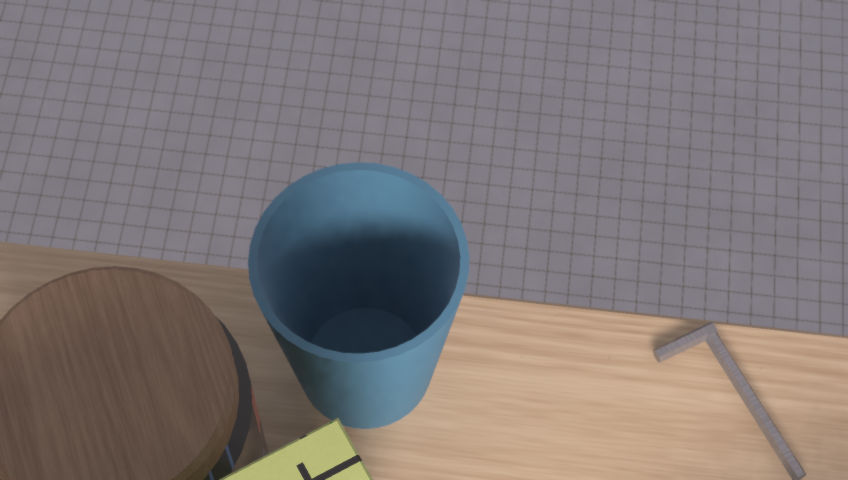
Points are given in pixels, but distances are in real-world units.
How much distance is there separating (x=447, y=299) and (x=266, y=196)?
104.2 centimetres

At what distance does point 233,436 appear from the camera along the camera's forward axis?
462mm

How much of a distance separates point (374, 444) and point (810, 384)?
0.551ft

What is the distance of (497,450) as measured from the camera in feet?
1.914

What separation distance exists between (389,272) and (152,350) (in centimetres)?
14.1

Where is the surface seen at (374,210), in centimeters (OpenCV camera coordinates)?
(-1.7, -1.0, 54.7)

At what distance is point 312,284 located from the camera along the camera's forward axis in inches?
22.58

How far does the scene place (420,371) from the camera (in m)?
0.536

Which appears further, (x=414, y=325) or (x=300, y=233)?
(x=414, y=325)

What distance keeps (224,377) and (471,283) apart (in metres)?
1.077

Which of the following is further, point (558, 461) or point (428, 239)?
point (558, 461)

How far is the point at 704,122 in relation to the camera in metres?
1.607

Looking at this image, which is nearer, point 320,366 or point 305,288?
point 320,366

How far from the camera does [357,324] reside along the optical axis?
0.601 metres

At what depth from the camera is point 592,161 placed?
1585 millimetres

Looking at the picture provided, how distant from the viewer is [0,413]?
17.59 inches

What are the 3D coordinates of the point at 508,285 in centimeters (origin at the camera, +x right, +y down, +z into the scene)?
(8.2, 4.4, 152.3)
